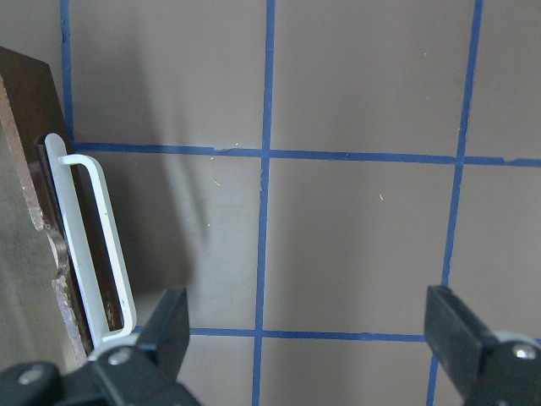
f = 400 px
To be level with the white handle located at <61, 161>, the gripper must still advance 20.1 centimeters.
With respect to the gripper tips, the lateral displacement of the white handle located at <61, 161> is 20.9 centimeters left.
